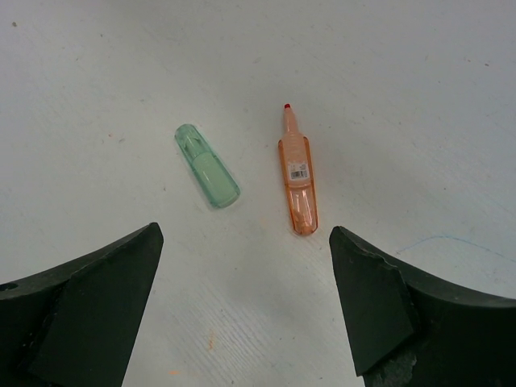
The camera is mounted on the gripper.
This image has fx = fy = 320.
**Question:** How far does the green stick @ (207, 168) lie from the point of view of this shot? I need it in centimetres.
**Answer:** Looks like 27.4 cm.

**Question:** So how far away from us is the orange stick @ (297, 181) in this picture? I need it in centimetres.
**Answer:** Estimated at 26.0 cm.

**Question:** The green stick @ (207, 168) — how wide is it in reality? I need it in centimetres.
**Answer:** Somewhere near 2.5 cm.

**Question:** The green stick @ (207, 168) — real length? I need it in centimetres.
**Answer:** It measures roughly 8.5 cm.

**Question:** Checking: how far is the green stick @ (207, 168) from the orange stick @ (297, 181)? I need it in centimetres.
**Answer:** Looks like 7.8 cm.

